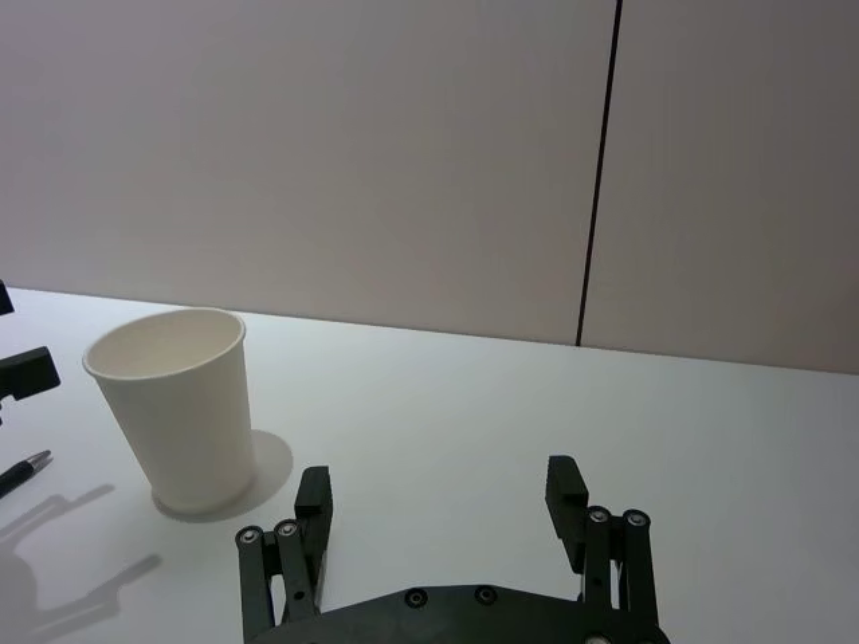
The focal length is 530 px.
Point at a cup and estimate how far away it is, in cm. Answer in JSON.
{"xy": [192, 342], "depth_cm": 34.5}
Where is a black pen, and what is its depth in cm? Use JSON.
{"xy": [31, 466], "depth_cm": 36.8}
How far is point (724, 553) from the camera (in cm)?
31.6
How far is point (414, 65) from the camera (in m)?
0.438
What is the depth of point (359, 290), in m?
0.561
